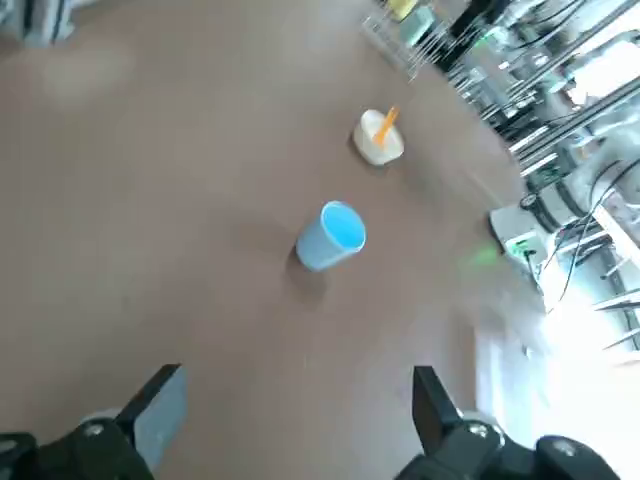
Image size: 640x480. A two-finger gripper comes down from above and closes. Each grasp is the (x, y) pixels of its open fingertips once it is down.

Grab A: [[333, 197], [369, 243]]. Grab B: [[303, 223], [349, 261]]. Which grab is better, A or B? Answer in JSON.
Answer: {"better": "B", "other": "misses"}

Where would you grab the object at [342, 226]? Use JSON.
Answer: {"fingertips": [[313, 210], [351, 260]]}

